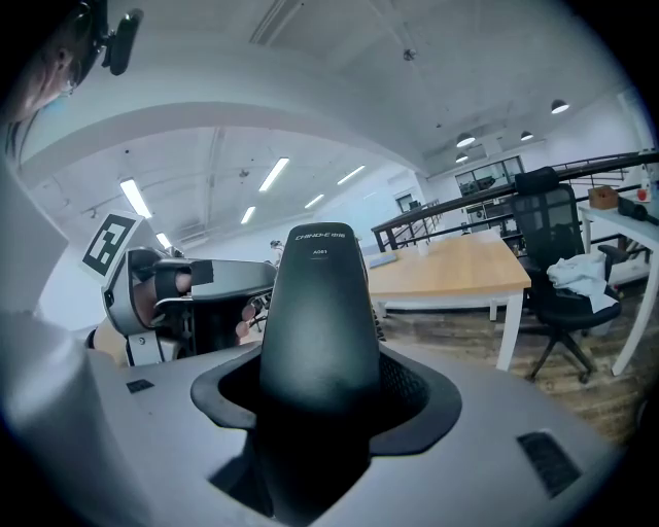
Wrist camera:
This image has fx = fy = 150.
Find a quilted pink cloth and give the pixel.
not in the image

